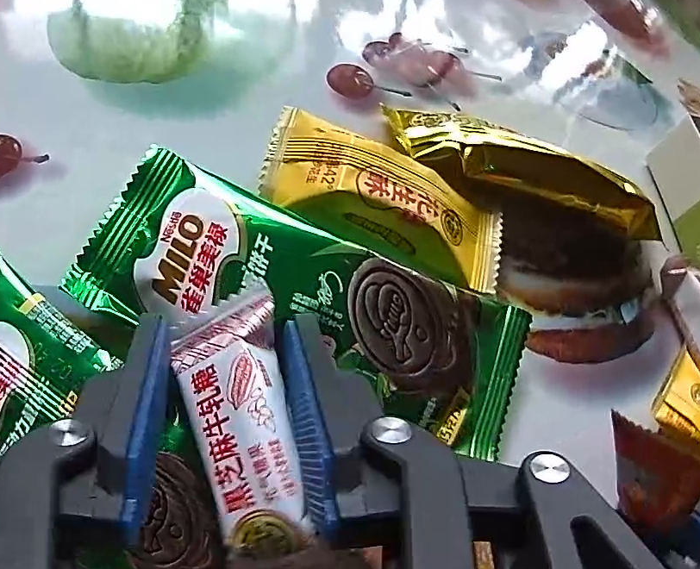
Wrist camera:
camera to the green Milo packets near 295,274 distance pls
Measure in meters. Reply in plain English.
The green Milo packets near 295,274 has a depth from the camera of 0.14 meters.

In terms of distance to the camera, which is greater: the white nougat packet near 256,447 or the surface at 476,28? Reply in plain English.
In this photo, of the white nougat packet near 256,447 and the surface at 476,28, the more distant one is the surface at 476,28.

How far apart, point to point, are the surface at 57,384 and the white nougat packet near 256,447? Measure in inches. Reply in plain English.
distance from the surface at 57,384 to the white nougat packet near 256,447 is roughly 2 inches

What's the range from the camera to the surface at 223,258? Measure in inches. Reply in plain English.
In camera coordinates, the surface at 223,258 has a depth of 5 inches.

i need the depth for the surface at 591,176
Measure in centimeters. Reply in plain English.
The range from the camera to the surface at 591,176 is 18 centimeters.

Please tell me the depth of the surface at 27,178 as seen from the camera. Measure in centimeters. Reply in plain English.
From where the picture was taken, the surface at 27,178 is about 14 centimeters away.

